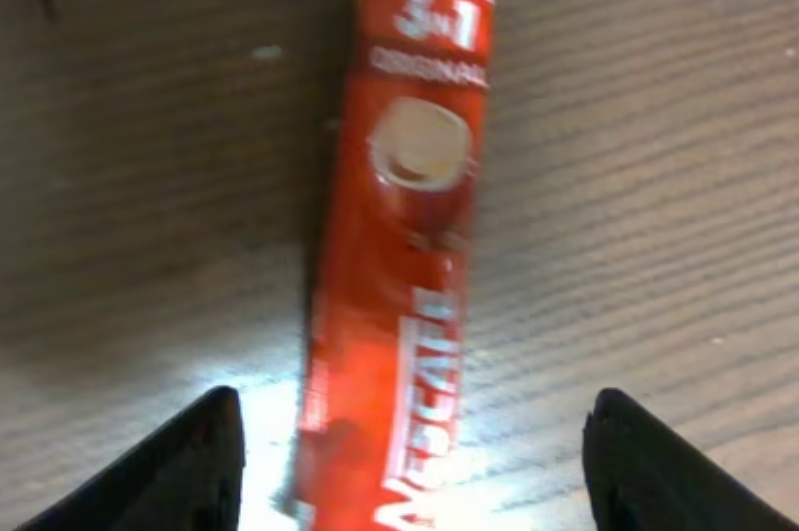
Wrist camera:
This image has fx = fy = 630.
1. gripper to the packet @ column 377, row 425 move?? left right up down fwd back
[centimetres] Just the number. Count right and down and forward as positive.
[-0.5, +1.0, +0.9]
